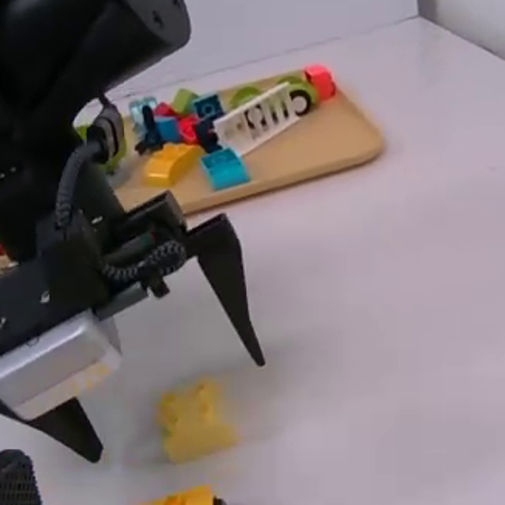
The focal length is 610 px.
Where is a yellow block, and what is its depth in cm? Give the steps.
Position in the image: (192, 420)
Opposite edges: (182, 390), (205, 454)
Size in the image = √((205 − 182)² + (454 − 390)²) = 68 px
Actual size ≈ 3.6 cm
Distance = focal length × actual size ÷ size in the image = 610 × 3.6 ÷ 68 = 32.3 cm
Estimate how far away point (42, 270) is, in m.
0.24
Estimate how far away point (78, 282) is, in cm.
22.3
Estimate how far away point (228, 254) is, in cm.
28.5
